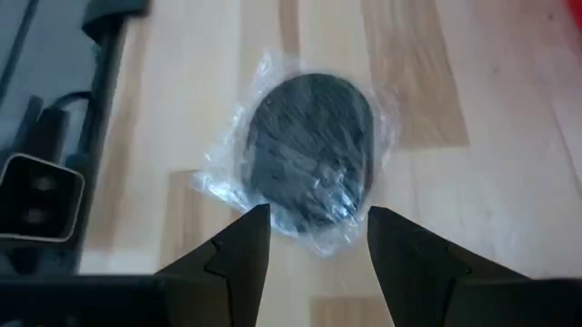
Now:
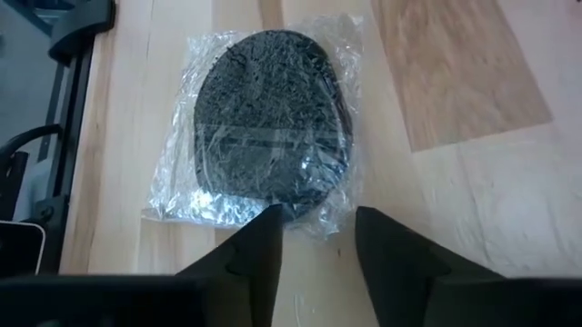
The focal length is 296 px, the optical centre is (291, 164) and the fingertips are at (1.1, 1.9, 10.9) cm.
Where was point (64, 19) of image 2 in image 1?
[99, 0]
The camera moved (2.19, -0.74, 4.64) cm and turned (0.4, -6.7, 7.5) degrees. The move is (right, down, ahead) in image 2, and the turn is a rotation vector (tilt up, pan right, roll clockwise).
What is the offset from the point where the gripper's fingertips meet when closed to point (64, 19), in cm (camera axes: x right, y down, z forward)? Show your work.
Match in image 1: (99, 0)
Lens distortion: small
Without the rotation = (99, 0) rotated by (-0.4, 6.7, -7.5) degrees = (128, 36)
Parallax in x = 128 − 64 = 64 px
Pixels from centre = 128 − 291 = -163 px
Depth = (focal length × move right − pixels from centre × move ahead) ÷ parallax = (296 × 2.19 − (-163) × 4.64) ÷ 64 = (648.24 − (-756.32)) ÷ 64 = 1404.56 ÷ 64 = 21.9 cm
Right of the camera ≈ -17.1 cm
Down from the camera ≈ -10.9 cm
Offset = (right, down, depth) − fingertips = (-17.1, -10.9, 21.9) − (1.1, 1.9, 10.9) = (-18.2, -12.8, 11.0) cm
Between the fingers? no
